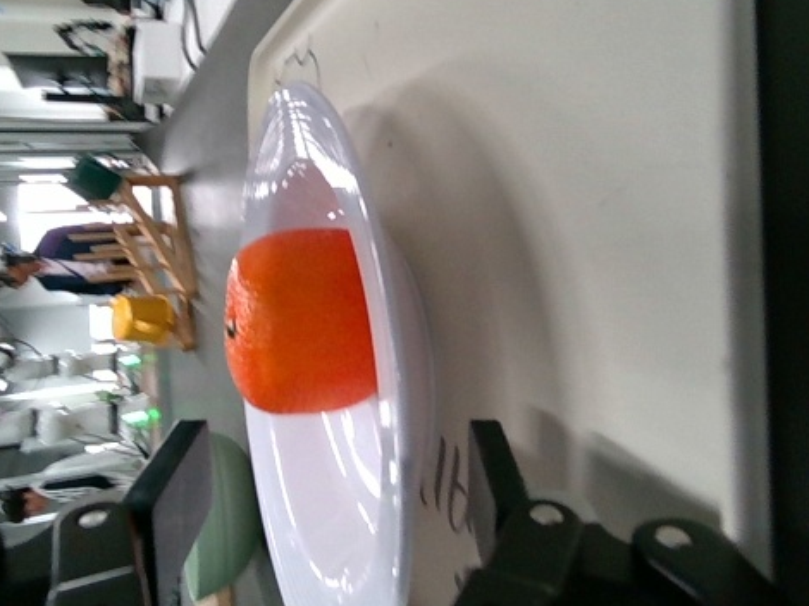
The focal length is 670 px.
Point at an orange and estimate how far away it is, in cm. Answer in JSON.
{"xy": [298, 338], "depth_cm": 21.8}
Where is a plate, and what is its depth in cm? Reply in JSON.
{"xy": [336, 472], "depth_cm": 28.9}
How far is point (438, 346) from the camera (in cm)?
21.2
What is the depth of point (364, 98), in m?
0.267
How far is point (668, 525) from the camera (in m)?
0.106
